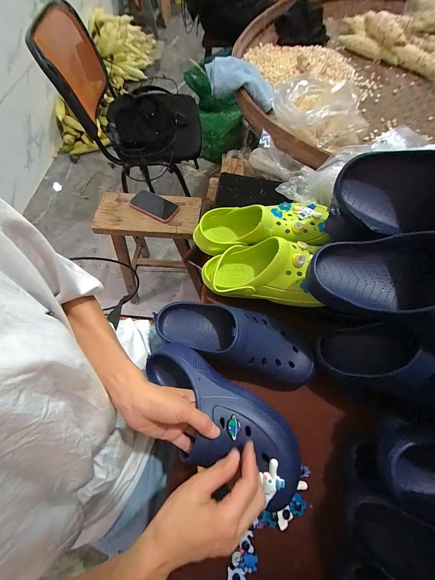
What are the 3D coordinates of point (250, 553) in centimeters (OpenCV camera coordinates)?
(4.7, 37.3, 32.9)

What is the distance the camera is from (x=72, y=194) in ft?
5.346

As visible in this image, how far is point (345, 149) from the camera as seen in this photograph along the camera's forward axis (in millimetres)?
467

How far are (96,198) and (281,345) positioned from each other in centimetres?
169.3

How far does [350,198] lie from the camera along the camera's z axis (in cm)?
35.3

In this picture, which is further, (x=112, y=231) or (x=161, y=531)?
(x=112, y=231)

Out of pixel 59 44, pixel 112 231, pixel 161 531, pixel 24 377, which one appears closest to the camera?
pixel 24 377

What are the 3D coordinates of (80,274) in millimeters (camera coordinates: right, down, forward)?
(-215, -25, 362)

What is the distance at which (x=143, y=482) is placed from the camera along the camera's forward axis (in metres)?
0.430

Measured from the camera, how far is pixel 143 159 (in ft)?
3.301

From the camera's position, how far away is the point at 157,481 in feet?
1.433

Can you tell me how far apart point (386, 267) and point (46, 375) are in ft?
1.381

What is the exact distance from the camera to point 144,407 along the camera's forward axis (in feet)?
0.912

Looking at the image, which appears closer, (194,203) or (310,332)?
(310,332)

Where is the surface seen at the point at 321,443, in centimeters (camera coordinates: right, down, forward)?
(17.8, 26.3, 39.6)

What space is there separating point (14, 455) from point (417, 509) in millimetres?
425

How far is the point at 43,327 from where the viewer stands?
0.734 feet

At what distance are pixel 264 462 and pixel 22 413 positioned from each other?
0.923ft

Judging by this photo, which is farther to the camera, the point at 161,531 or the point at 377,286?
the point at 377,286

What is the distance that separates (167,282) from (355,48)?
126.1 centimetres

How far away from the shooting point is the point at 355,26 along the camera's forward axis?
2.830 feet

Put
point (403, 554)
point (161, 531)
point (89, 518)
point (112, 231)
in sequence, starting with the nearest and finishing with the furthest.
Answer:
point (161, 531), point (403, 554), point (89, 518), point (112, 231)

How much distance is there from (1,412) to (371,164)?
1.647 ft
